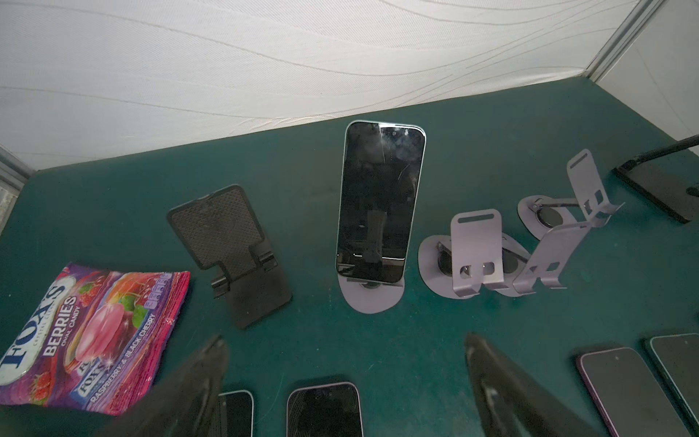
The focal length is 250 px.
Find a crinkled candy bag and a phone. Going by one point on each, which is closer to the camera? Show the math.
Crinkled candy bag: pixel (81, 360), depth ≈ 24.1 cm
Phone: pixel (384, 148), depth ≈ 21.8 cm
Depths: 21.8 < 24.1
Answer: phone
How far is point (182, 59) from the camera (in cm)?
35.5
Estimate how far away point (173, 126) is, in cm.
42.5
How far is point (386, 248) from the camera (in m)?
0.245
